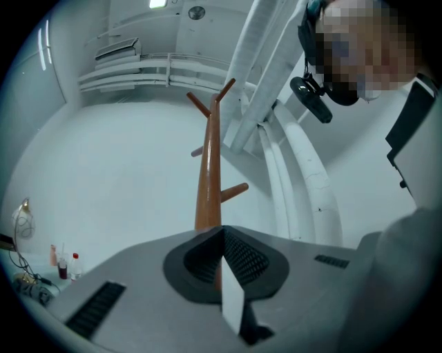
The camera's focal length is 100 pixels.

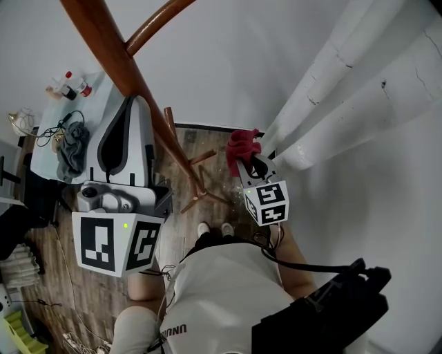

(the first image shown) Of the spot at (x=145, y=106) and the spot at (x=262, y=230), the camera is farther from the spot at (x=145, y=106).
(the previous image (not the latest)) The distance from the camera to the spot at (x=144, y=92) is 1211 mm.
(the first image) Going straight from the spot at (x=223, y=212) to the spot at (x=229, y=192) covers 560 mm.
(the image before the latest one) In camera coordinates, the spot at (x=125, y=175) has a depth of 575 mm.
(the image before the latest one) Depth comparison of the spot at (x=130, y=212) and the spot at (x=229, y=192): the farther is the spot at (x=130, y=212).
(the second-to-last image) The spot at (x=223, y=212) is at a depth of 659 mm.
